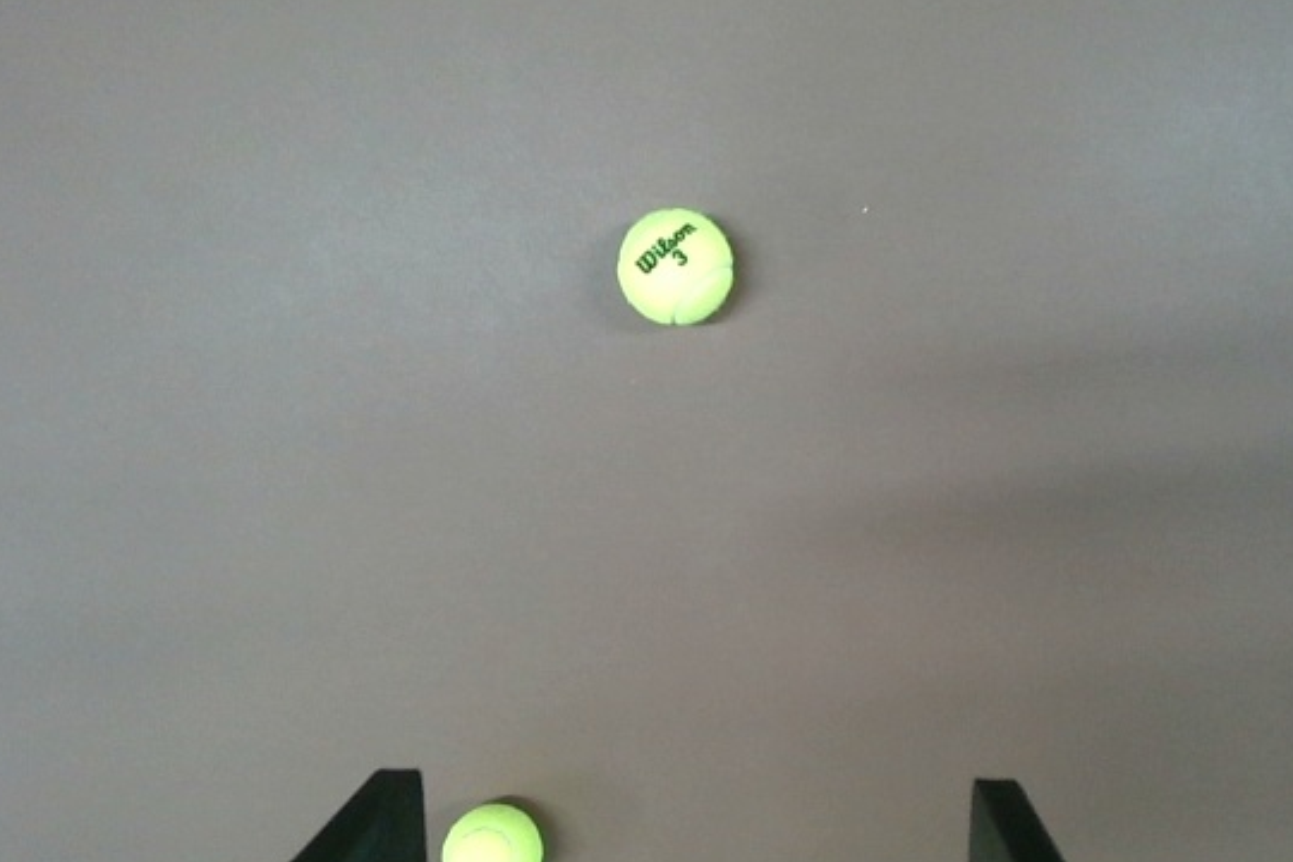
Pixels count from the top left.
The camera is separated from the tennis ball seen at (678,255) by 53 cm.
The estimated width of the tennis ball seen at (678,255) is 7 cm.
